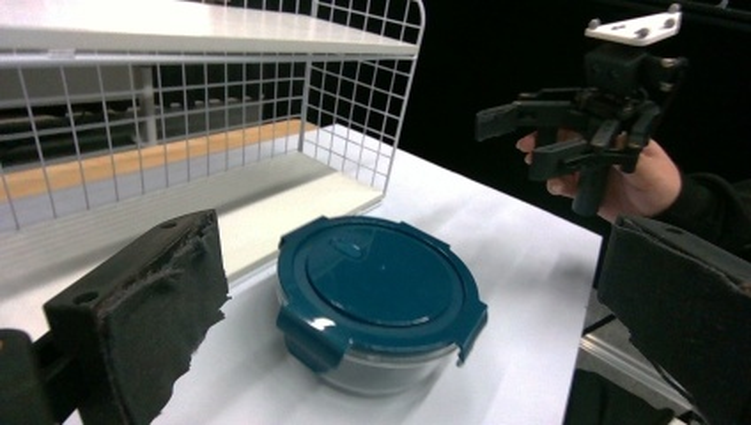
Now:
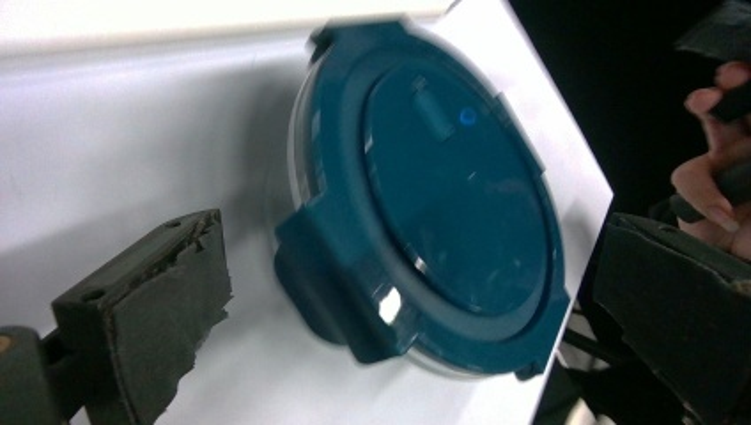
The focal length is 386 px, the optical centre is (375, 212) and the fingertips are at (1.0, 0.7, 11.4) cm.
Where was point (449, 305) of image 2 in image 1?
[380, 326]
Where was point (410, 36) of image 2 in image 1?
[330, 221]
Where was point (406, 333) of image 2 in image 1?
[343, 340]
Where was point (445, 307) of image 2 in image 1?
[377, 328]
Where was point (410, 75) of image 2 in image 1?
[329, 238]
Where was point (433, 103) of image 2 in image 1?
[347, 244]
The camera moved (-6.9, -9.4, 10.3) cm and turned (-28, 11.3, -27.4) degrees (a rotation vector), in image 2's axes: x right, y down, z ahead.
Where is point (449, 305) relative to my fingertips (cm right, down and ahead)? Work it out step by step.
In image 1: (380, 326)
Lens distortion: small
Without the rotation = (380, 326) rotated by (28, -11.3, 27.4) degrees = (297, 111)
Disparity in y = 111 - 305 = -194 px
Pixels from centre = 111 - 212 = -101 px
Depth = (focal length * move down - pixels from centre * move ahead) / disparity = (386 * (-9.4) - (-101) * 10.3) / (-194) = (-3628.4 - (-1040.3)) / (-194) = -2588.1 / (-194) = 13.3 cm
Right of the camera = (x - centre x) * depth / focal length = (449 - 375) * 13.3 / 386 = 2.5 cm
Down from the camera = (y - centre y) * depth / focal length = (305 - 212) * 13.3 / 386 = 3.2 cm
From the fingertips = (right, down, depth) - fingertips = (2.5, 3.2, 13.3) - (1.0, 0.7, 11.4) = (1.5, 2.5, 1.9) cm
Would closing now pinch that exact spot? no
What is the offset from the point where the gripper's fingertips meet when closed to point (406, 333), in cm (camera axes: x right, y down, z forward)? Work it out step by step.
In image 1: (343, 340)
Lens distortion: small
Without the rotation = (343, 340) rotated by (28, -11.3, 27.4) degrees = (256, 106)
Disparity in y = 106 - 333 = -227 px
Pixels from centre = 106 - 212 = -106 px
Depth = (focal length * move down - pixels from centre * move ahead) / disparity = (386 * (-9.4) - (-106) * 10.3) / (-227) = (-3628.4 - (-1091.8)) / (-227) = -2536.6 / (-227) = 11.2 cm
Right of the camera = (x - centre x) * depth / focal length = (406 - 375) * 11.2 / 386 = 0.9 cm
Down from the camera = (y - centre y) * depth / focal length = (333 - 212) * 11.2 / 386 = 3.5 cm
From the fingertips = (right, down, depth) - fingertips = (0.9, 3.5, 11.2) - (1.0, 0.7, 11.4) = (-0.1, 2.8, -0.2) cm
Would closing now pinch that exact spot? no
